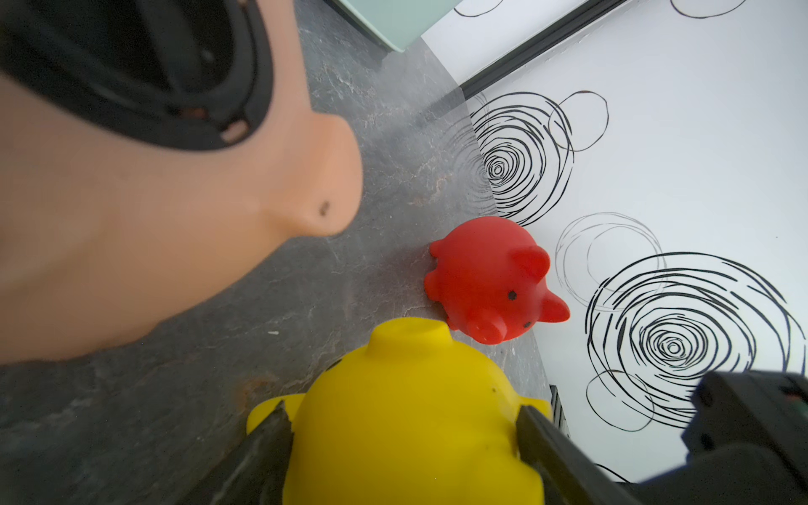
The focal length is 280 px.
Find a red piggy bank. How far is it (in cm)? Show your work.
Pixel: (486, 283)
Opposite edges: (437, 301), (549, 258)
Size in pixels = √((549 - 437)² + (301 - 258)²) = 120 px
Real size ≈ 10.2 cm
Distance = focal length · real size / size in pixels = 280 · 10.2 / 120 = 23.8 cm
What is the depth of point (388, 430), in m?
0.08
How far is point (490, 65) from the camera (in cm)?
69.2
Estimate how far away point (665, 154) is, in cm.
55.7
